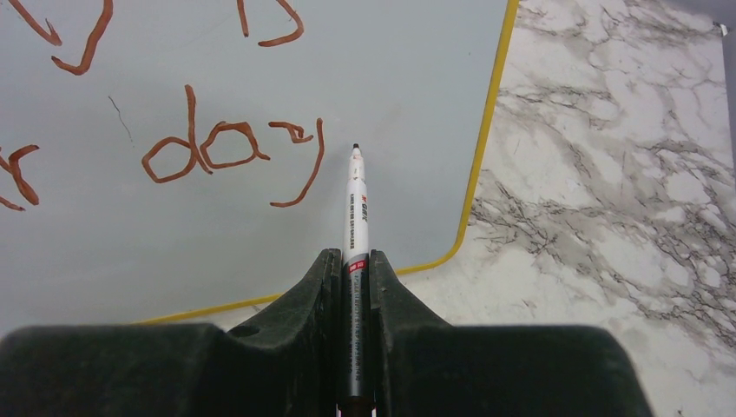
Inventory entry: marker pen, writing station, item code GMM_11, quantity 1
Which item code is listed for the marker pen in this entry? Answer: GMM_11
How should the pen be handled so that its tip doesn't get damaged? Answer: Hold it firmly by the barrel and press the tip only lightly against the surface.
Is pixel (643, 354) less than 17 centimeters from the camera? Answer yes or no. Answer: No
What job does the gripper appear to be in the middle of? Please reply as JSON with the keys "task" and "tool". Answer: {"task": "writing or drawing on a board", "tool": "marker pen"}
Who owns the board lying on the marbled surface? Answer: The photo doesn't show who owns it, so I can't tell.
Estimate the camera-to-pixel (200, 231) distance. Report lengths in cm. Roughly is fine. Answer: Approximately 21 centimeters
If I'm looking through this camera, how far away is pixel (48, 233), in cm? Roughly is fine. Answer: Approximately 19 centimeters
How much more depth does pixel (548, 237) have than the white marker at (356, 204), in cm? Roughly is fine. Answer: Approximately 20 centimeters
